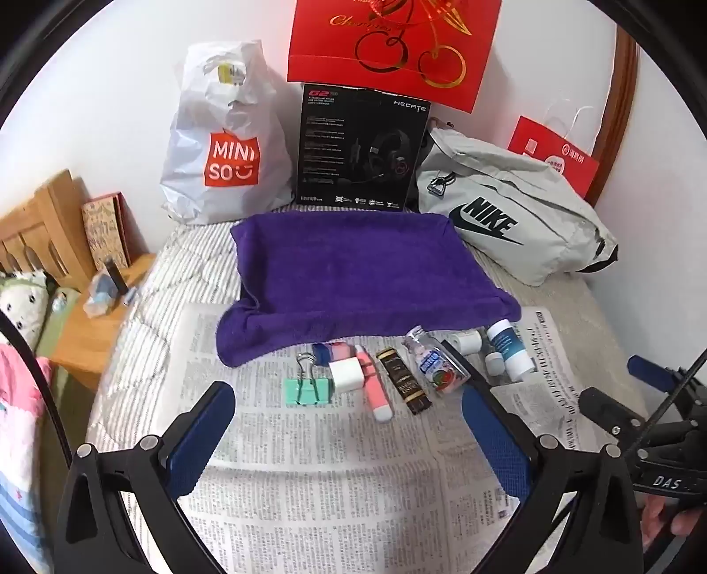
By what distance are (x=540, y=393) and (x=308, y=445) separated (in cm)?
29.2

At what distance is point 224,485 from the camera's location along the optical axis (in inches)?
7.00

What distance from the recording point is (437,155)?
40.3 centimetres

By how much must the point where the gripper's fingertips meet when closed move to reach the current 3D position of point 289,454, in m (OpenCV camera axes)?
(-0.053, 0.097, 0.082)

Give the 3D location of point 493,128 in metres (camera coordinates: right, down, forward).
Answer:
(0.319, -0.395, 0.442)

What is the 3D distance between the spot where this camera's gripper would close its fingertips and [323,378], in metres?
0.151

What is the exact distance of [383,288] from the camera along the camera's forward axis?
0.360 metres

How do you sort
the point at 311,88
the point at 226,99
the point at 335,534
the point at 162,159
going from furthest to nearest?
the point at 162,159 > the point at 311,88 > the point at 226,99 > the point at 335,534

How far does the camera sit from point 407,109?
353mm

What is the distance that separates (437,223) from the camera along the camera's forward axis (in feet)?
1.470

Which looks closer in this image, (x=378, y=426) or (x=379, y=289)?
(x=378, y=426)

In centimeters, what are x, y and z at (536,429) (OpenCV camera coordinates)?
(21.0, 13.9, 22.9)

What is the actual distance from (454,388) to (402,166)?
0.381 metres

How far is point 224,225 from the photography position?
0.424 metres

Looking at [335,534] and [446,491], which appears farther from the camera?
[446,491]

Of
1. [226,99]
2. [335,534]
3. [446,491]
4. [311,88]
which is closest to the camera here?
[335,534]

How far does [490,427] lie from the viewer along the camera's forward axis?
80 mm

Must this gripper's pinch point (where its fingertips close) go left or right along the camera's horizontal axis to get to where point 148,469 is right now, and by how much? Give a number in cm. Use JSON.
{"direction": "left", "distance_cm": 5.4}

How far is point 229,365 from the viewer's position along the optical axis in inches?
10.16

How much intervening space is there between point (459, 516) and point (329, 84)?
56.9cm

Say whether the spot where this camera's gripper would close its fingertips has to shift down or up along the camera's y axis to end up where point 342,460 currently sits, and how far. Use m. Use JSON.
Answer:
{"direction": "down", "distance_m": 0.102}

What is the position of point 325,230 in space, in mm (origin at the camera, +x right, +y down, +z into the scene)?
(-39, -122, 420)

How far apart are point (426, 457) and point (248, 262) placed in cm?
30.0

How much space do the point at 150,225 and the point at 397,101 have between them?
660 millimetres

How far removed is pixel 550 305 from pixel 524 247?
4.86 inches

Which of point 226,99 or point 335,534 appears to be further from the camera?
point 226,99

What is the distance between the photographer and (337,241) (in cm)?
41.6
